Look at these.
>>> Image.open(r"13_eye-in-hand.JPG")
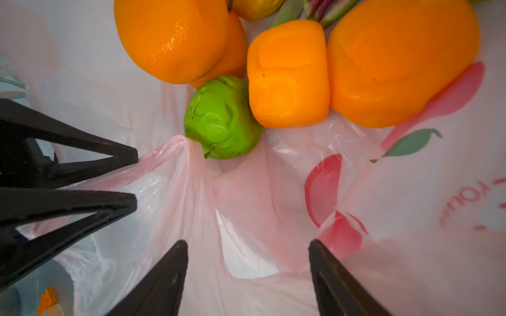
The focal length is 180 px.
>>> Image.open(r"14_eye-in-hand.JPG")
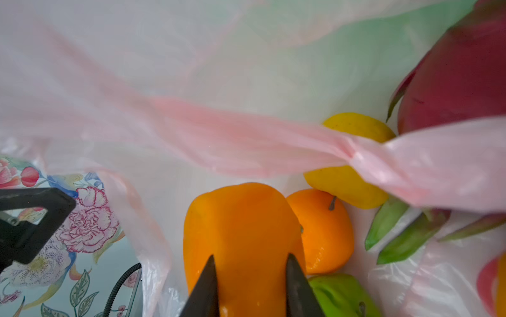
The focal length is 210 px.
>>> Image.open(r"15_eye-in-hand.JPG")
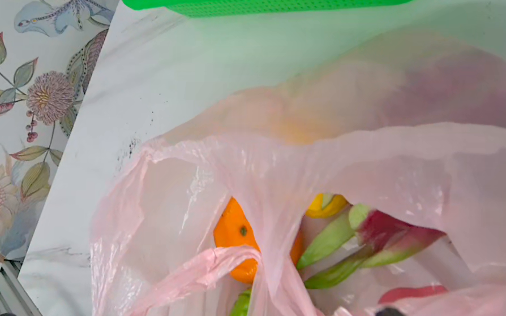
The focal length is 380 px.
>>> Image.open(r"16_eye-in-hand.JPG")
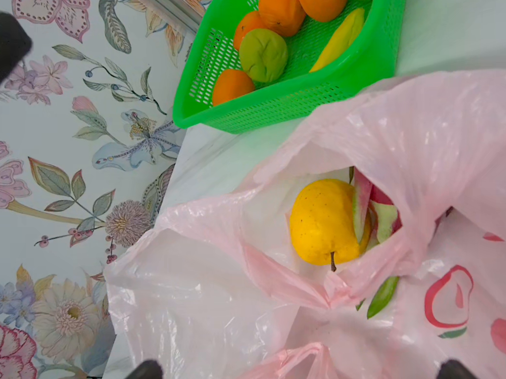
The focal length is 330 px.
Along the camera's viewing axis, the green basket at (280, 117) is 45.2 cm out.
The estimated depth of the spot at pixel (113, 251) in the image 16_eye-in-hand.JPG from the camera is 71.1 cm.
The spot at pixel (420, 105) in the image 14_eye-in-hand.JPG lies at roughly 12.0 cm from the camera.
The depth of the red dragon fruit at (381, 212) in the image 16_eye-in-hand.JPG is 26.0 cm.
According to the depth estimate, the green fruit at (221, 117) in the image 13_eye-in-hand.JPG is 13.1 cm from the camera.
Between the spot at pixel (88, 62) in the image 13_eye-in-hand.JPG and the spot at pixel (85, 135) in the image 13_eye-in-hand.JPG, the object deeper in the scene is the spot at pixel (88, 62) in the image 13_eye-in-hand.JPG.
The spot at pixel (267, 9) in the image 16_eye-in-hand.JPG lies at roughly 50.1 cm from the camera.
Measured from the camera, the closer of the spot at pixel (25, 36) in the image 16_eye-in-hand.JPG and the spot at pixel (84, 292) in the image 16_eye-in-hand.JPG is the spot at pixel (25, 36) in the image 16_eye-in-hand.JPG.
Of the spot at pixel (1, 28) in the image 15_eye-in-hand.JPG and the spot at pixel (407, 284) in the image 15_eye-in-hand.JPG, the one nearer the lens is the spot at pixel (407, 284) in the image 15_eye-in-hand.JPG.
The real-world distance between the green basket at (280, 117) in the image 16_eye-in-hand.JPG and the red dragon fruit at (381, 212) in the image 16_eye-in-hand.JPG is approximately 23.2 cm.
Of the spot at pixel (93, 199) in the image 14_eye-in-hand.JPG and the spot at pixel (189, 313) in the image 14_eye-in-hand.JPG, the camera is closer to the spot at pixel (189, 313) in the image 14_eye-in-hand.JPG.
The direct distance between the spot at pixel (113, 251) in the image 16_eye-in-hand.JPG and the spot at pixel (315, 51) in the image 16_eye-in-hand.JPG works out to 53.6 cm.
